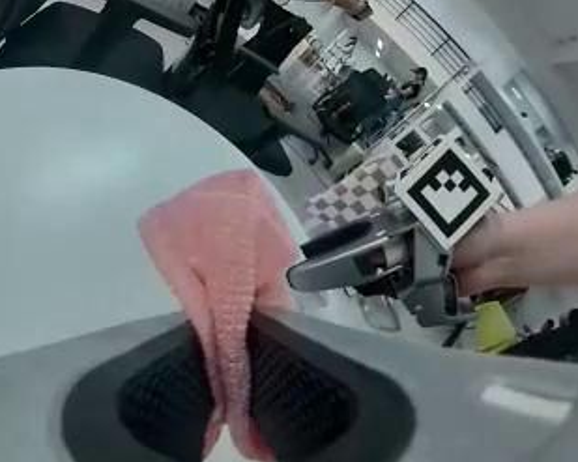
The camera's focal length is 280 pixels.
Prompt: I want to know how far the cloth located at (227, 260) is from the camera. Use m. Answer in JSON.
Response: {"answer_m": 0.098}

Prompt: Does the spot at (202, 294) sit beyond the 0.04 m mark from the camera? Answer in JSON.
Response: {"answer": true}

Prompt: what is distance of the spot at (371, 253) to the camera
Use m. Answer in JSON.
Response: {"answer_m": 0.249}

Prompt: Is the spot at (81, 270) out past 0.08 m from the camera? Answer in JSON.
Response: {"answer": true}

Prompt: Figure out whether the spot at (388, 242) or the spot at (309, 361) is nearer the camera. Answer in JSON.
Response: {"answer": "spot at (309, 361)"}

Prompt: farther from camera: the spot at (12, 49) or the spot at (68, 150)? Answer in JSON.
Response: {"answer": "spot at (12, 49)"}

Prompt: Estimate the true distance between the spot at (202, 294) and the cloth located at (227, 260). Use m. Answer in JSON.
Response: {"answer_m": 0.015}

